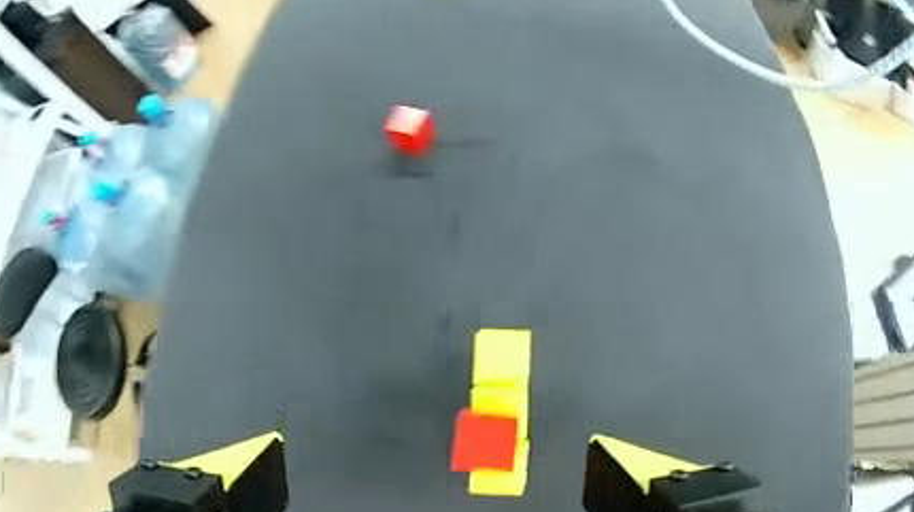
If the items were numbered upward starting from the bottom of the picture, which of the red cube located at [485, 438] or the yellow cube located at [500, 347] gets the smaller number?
the red cube
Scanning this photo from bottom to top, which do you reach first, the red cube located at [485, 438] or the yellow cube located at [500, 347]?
the red cube
